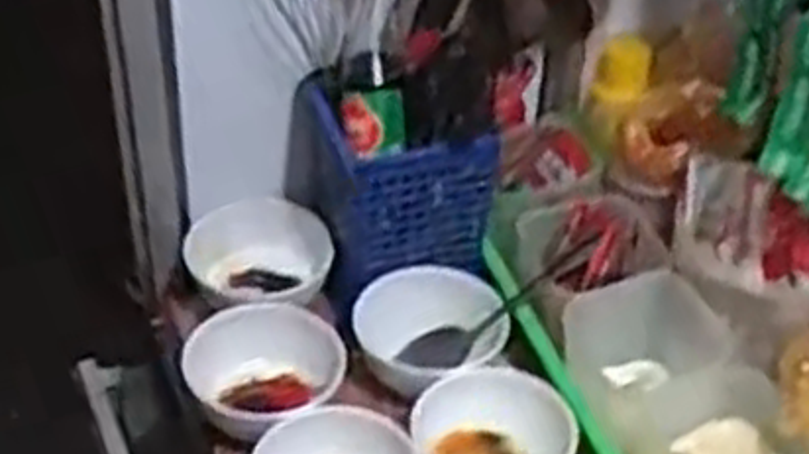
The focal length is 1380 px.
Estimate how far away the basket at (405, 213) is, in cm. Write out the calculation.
Opposite edges: (330, 78), (330, 295)
True size ≈ 14.0 cm
Apparent size = 295 - 78 = 217 px
Depth = focal length * true size / apparent size = 1380 * 14.0 / 217 = 89.0 cm
